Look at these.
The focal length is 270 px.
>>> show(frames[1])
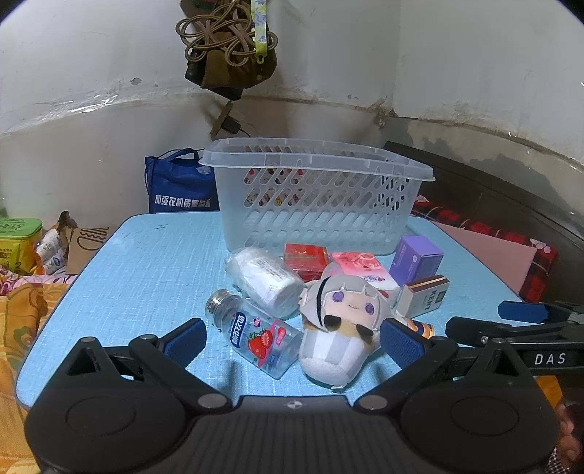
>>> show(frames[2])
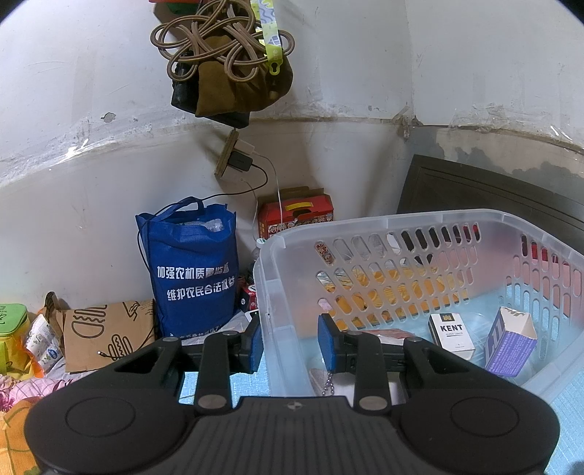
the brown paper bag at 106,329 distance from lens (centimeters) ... 63.2
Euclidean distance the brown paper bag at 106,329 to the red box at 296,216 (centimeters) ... 68.8
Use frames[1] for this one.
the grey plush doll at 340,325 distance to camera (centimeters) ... 16.9
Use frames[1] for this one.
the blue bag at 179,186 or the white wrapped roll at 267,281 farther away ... blue bag
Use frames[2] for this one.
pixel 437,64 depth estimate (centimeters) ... 82.2
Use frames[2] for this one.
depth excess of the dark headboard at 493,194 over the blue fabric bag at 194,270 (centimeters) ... 13.2
